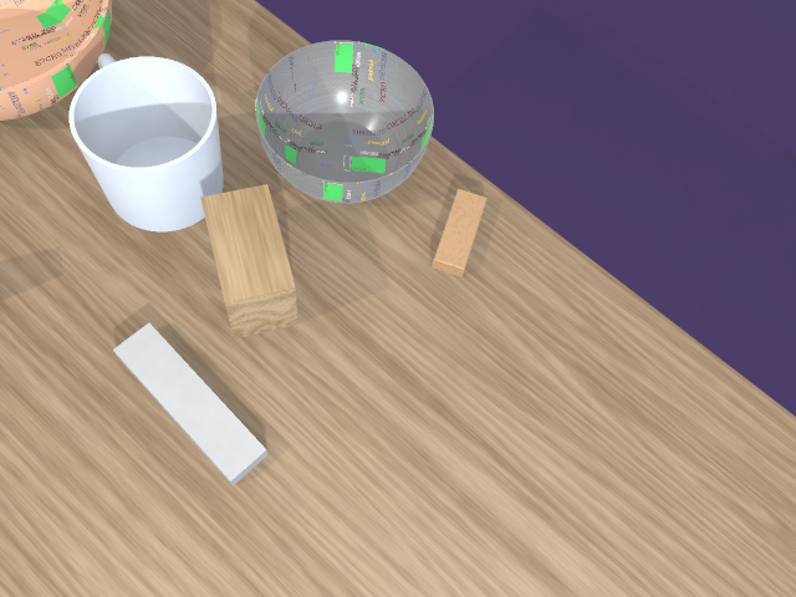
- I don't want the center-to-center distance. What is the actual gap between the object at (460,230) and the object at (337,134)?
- 0.040 m
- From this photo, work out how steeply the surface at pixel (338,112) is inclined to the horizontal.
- 42°
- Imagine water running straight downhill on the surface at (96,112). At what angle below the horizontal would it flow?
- 87°
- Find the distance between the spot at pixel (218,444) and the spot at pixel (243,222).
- 0.145 m
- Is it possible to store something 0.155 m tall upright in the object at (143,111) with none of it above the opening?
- no
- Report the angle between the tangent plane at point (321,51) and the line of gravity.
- 3°
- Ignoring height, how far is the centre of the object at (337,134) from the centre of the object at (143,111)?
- 0.136 m
